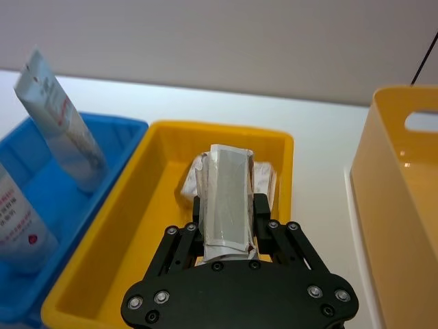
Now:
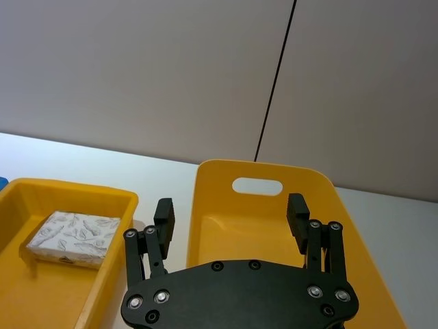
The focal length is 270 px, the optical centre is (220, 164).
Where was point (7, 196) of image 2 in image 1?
[152, 140]
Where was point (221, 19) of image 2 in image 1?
out of view
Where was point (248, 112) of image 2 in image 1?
[424, 22]
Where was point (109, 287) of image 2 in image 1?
hidden
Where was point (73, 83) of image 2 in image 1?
[193, 12]
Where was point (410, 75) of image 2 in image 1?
out of view
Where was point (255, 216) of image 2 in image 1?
[426, 162]
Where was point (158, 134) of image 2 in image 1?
[287, 68]
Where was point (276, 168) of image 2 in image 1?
out of view
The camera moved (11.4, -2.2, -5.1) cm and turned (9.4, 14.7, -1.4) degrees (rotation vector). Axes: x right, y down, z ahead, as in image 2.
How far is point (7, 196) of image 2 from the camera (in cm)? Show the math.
Same point in image 1: (152, 140)
Lens distortion: small
Without the rotation = (152, 140) rotated by (-9.4, -14.7, 1.4) degrees = (72, 182)
Disparity in x = 72 - 7 = 65 px
Pixels from centre = 72 - 220 = -148 px
Depth = (focal length × move right - pixels from centre × move ahead) / disparity = (270 × 11.4 - (-148) × (-5.1)) / 65 = (3078 - 754.8) / 65 = 2323.2 / 65 = 35.7 cm
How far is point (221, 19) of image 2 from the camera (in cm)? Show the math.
Same point in image 1: out of view, so can't triangulate
Estimated depth ≈ 36.9 cm
